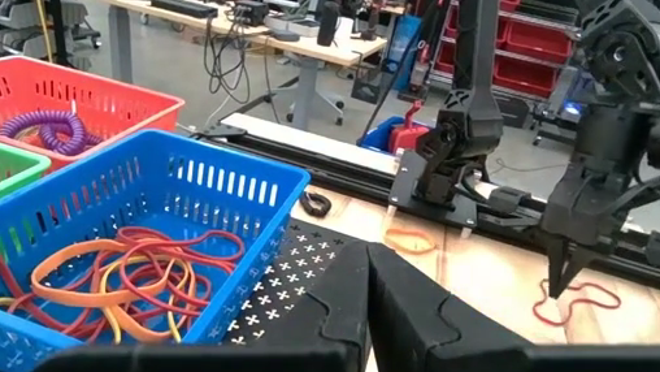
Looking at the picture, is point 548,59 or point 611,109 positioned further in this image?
point 548,59

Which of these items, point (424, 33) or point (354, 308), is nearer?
point (354, 308)

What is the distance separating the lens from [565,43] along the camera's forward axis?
3.655 m

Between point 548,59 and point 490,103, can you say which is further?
point 548,59

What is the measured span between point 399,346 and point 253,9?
210.2 cm

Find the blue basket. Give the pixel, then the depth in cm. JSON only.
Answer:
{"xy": [104, 213], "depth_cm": 23.7}

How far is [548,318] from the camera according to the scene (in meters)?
0.468

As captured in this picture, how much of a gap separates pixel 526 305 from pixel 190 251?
40.1 centimetres

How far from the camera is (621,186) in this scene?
15.07 inches

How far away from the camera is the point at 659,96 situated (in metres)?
0.354

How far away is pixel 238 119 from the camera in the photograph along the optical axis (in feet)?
2.565

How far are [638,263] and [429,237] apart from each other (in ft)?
0.961

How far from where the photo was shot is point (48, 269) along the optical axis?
20.0cm

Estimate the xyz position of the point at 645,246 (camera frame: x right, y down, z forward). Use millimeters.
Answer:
(294, 56, 389)

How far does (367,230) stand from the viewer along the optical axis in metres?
0.554

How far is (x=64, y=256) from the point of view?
0.681 ft

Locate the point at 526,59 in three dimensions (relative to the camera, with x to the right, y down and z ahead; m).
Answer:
(1.742, -1.122, 3.731)

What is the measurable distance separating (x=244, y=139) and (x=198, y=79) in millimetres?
2788
